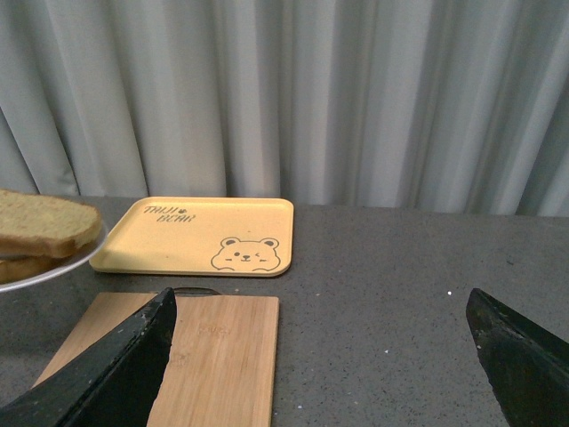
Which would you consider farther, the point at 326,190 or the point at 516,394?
the point at 326,190

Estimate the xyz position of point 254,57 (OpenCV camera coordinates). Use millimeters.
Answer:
(-49, -260, 572)

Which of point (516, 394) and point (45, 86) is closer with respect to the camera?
point (516, 394)

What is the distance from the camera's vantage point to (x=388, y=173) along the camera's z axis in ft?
2.218

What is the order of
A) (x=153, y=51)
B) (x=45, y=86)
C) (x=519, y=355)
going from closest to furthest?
(x=519, y=355) < (x=153, y=51) < (x=45, y=86)

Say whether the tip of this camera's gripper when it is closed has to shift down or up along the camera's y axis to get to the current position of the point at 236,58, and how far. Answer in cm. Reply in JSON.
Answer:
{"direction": "up", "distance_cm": 28.6}

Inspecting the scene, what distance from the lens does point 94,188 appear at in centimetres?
74.0

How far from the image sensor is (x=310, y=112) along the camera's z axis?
0.634 metres

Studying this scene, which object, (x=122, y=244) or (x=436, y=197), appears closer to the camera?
(x=122, y=244)

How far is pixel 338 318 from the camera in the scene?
446mm

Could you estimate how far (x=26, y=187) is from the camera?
742mm

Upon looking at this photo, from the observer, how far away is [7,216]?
0.361 metres

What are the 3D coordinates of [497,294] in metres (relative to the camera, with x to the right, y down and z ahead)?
(0.291, 0.105, 0.481)

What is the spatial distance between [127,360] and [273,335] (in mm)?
334

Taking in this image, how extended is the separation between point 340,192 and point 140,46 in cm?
45.0

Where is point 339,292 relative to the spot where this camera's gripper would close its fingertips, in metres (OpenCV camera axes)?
(0.066, 0.079, 0.386)

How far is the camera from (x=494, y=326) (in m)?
0.087

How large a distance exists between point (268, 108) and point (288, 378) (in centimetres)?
43.9

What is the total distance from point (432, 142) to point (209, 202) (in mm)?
448

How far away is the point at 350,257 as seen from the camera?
21.91 inches

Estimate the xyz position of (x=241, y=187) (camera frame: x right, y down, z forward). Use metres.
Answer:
(-0.088, -0.062, 0.716)

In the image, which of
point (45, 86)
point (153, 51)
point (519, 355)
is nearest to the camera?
point (519, 355)

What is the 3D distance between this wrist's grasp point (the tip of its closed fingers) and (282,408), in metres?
0.293

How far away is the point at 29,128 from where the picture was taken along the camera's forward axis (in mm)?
658

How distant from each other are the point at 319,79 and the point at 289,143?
13.4 centimetres

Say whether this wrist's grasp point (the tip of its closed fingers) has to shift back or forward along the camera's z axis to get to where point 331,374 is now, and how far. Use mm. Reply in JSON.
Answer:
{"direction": "forward", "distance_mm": 277}

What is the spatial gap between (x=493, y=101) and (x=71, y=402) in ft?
2.303
